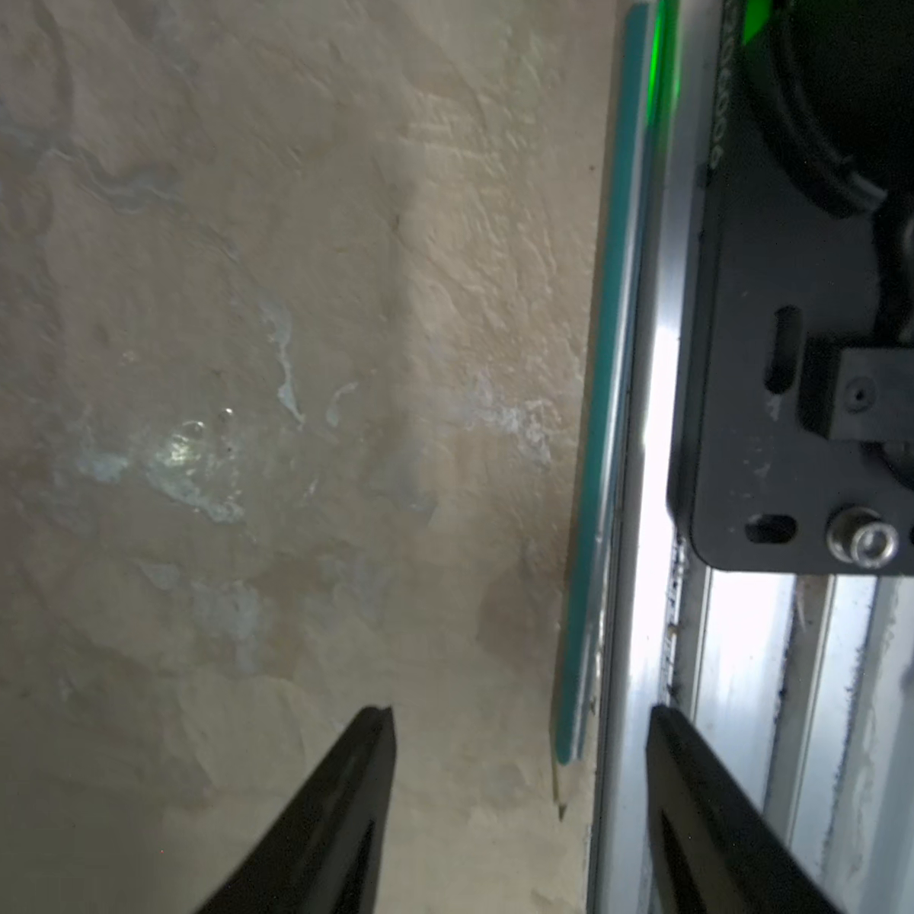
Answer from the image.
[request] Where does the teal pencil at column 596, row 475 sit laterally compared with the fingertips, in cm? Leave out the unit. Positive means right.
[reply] 1.4
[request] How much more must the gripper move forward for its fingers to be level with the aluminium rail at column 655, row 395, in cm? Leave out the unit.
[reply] 3.9
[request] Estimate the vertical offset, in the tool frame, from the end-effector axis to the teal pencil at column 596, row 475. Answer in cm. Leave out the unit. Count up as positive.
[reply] 3.2
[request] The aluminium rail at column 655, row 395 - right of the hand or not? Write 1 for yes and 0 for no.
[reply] 1
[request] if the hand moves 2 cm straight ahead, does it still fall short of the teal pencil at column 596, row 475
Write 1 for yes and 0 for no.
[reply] 1
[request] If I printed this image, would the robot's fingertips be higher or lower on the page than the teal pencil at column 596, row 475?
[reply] lower
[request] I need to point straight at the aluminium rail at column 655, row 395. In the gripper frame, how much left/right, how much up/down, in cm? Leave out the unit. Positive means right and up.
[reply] [2.6, 4.8]
